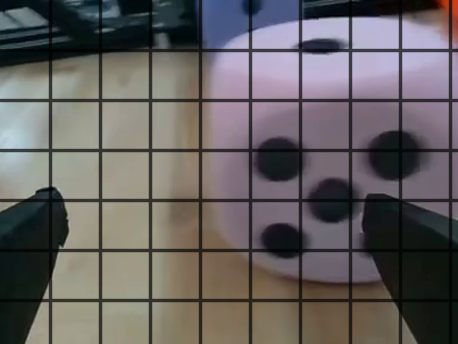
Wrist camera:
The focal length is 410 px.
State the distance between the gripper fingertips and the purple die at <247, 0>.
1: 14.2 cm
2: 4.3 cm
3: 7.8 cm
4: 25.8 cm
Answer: 4: 25.8 cm
